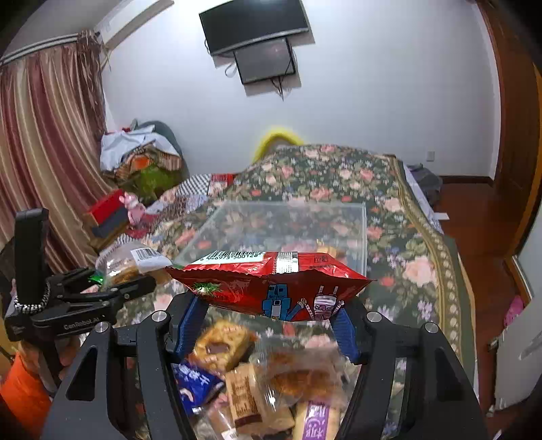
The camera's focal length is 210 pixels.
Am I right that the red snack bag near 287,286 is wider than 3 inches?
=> No.
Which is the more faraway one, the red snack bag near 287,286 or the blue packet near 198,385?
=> That's the blue packet.
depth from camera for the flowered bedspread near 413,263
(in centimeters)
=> Maybe 25.1 centimeters.
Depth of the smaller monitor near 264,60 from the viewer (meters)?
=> I'd estimate 1.095 meters.
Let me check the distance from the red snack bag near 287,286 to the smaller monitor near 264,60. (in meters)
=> Approximately 1.518 meters.
